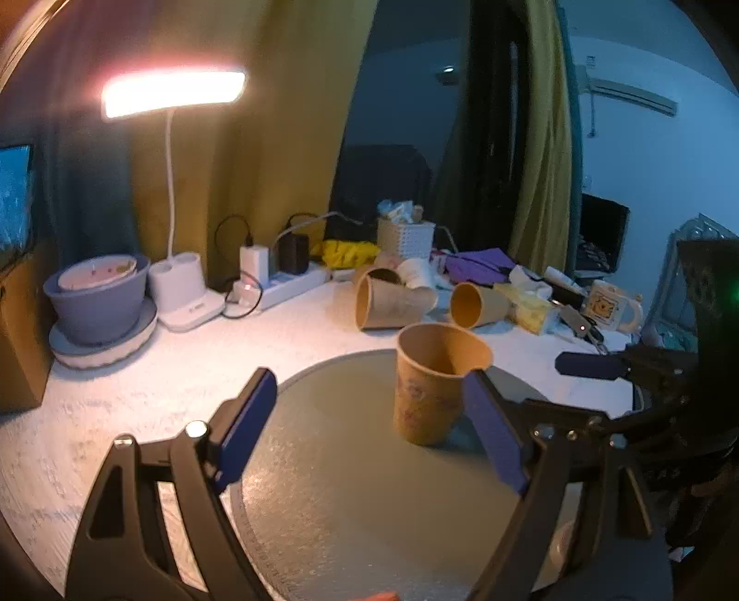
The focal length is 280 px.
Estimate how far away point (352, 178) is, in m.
0.789
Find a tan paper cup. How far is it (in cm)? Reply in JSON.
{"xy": [437, 355], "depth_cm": 23.5}
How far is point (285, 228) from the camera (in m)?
0.463
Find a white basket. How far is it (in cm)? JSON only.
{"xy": [406, 241], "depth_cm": 56.7}
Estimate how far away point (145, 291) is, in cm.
31.7
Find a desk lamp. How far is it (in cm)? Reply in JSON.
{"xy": [183, 299], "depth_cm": 34.4}
